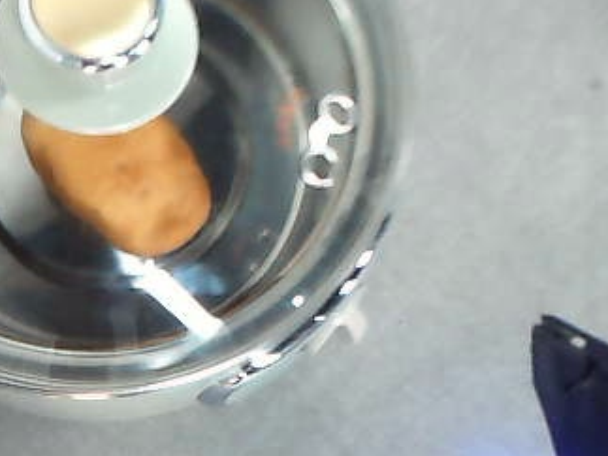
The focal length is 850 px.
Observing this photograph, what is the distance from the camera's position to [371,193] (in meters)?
0.35

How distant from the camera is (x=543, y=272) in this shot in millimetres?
485

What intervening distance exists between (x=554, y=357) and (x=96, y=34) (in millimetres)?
196

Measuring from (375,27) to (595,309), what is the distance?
8.76 inches

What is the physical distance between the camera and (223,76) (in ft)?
1.44

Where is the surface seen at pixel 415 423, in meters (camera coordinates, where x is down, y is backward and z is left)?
(0.100, -0.455, -0.057)

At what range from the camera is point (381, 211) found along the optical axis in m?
0.34

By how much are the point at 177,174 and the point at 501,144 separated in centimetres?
21.4

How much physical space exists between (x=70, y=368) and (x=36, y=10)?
12.5 centimetres

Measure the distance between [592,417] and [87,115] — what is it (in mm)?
222

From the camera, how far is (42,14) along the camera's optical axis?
0.26 metres

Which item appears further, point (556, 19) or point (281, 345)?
point (556, 19)

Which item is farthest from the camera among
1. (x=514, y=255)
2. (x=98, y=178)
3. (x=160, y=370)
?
(x=514, y=255)

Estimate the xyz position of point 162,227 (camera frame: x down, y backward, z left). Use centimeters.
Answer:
(0.0, -36.9, 6.1)

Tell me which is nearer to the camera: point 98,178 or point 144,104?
point 144,104

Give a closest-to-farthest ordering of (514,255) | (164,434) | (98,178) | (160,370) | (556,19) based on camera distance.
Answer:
1. (164,434)
2. (160,370)
3. (98,178)
4. (514,255)
5. (556,19)

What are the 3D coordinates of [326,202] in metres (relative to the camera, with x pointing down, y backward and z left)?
(-0.011, -0.367, -0.010)

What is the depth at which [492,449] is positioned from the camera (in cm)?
45.8

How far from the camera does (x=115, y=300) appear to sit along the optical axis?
0.41 meters

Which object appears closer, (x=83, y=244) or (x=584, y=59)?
(x=83, y=244)

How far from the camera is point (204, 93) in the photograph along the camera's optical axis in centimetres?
44.3

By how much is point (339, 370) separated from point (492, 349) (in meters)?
0.08

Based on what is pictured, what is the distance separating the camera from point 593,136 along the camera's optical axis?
1.667 ft
